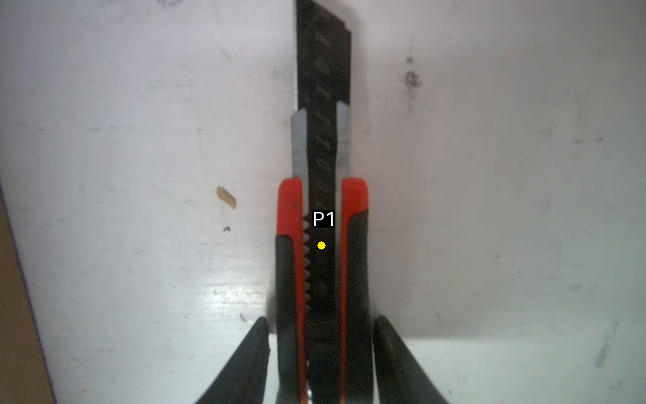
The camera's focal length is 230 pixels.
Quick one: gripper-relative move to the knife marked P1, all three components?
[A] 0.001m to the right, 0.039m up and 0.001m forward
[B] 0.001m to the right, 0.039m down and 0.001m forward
A
